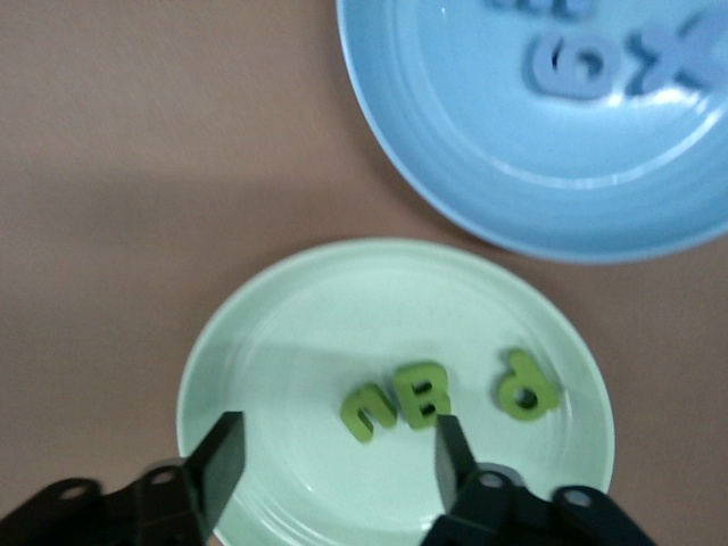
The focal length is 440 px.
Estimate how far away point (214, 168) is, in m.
0.203
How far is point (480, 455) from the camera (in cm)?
21.9
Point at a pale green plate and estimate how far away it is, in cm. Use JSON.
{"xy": [341, 307], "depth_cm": 20.7}
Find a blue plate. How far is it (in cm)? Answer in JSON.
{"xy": [454, 149], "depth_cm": 18.1}
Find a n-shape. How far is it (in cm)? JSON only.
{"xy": [370, 413], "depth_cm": 21.8}
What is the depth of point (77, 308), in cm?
22.6
